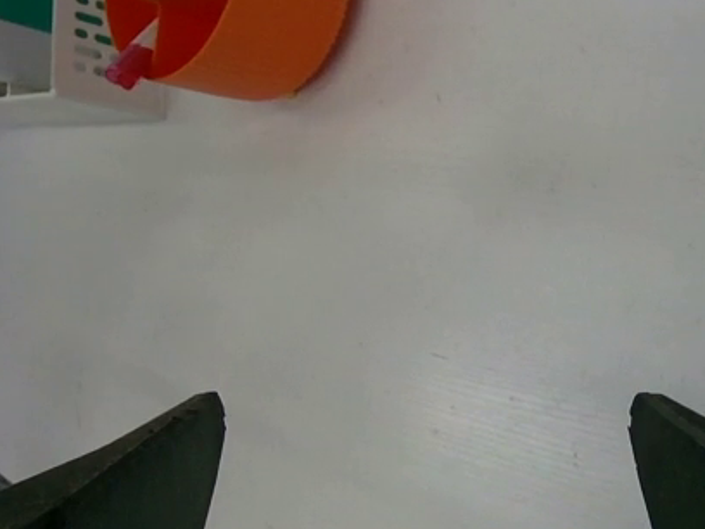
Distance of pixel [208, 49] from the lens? 38.0 cm
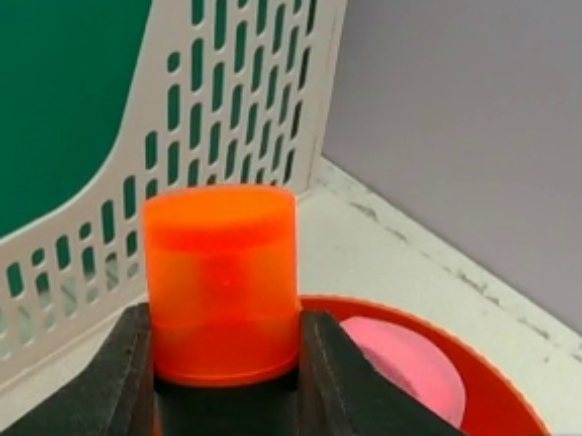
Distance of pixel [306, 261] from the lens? 43.7 cm
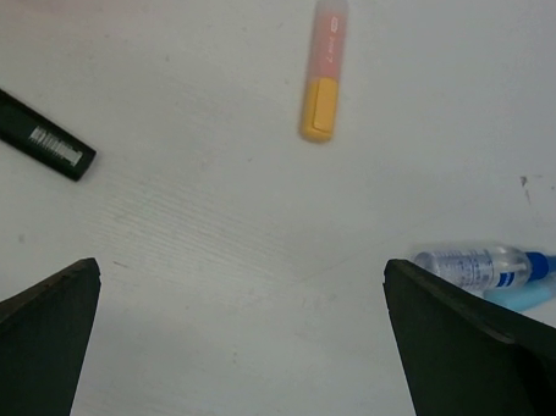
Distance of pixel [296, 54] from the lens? 36.6 cm
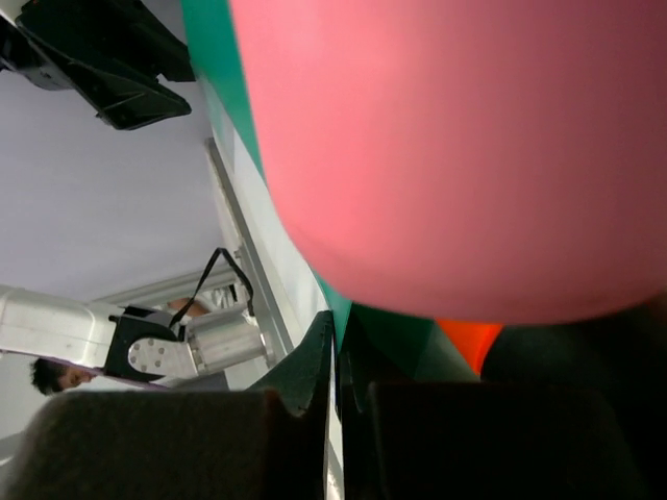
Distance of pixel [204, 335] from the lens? 43.3 cm
